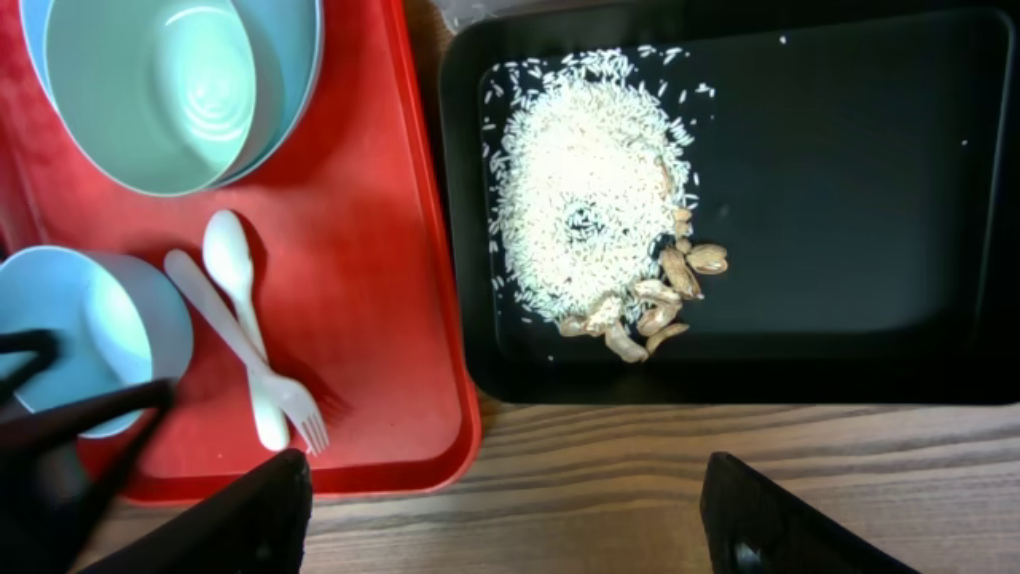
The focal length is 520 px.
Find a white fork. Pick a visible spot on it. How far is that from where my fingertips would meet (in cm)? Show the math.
Where the fingertips would meet: at (503, 476), depth ≈ 9.5 cm
White fork: at (292, 397), depth ≈ 32.5 cm
Ahead = object depth − fingertip depth = 32.5 − 9.5 = 23.0 cm
Right of the fingertips ≈ -13.4 cm
Down from the fingertips ≈ 3.6 cm
Distance = √(ahead² + right² + down²) = √(23.0² + (-13.4)² + 3.6²) = 26.9 cm
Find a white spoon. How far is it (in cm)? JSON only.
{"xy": [225, 244], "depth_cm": 31.5}
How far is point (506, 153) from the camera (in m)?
0.28
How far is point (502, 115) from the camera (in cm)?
27.7
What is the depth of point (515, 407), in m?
0.31
